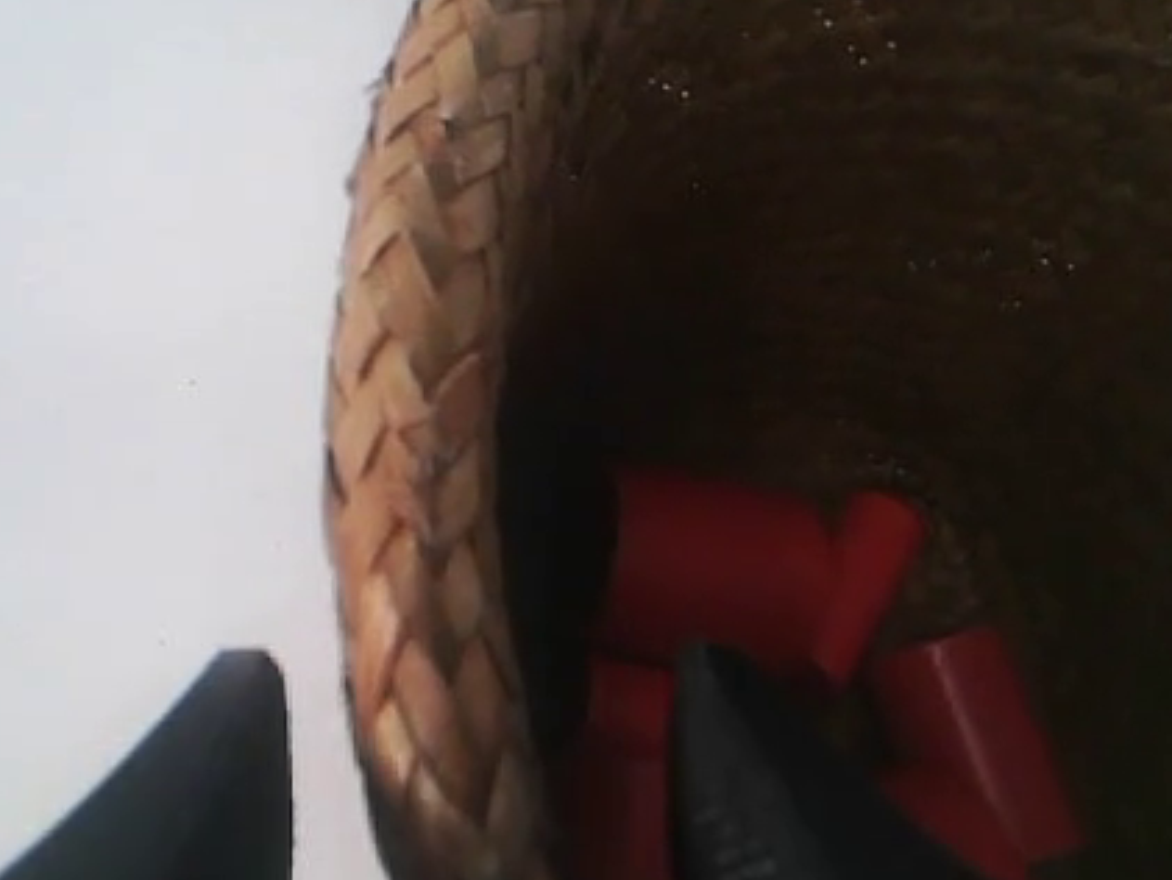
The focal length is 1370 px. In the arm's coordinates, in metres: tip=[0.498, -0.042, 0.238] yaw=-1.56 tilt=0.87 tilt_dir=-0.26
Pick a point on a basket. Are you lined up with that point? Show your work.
Basket: pixel (847, 129)
Going straight down, the gripper lands at: (483, 746)
Offset right in the picture ≈ 0.093 m
Offset up in the picture ≈ 0.134 m
Picture right, in the arm's axes = (cos(yaw), sin(yaw)) = (cos(-1.56), sin(-1.56)) = (0.011, -1.000)
Picture up, in the arm's axes = (-sin(yaw), cos(yaw)) = (1.000, 0.011)
Move = offset right × picture right + offset up × picture up = 0.093 × (0.011, -1.000) + 0.134 × (1.000, 0.011) = (0.135, -0.092) m
Target = tip + move = (0.498, -0.042) + (0.135, -0.092) = (0.633, -0.134) m
Distance to move = √(0.135² + (-0.092)²) = 0.163 m
Lined up (within 0.02 m)? 0.163 ≥ 0.02, so no
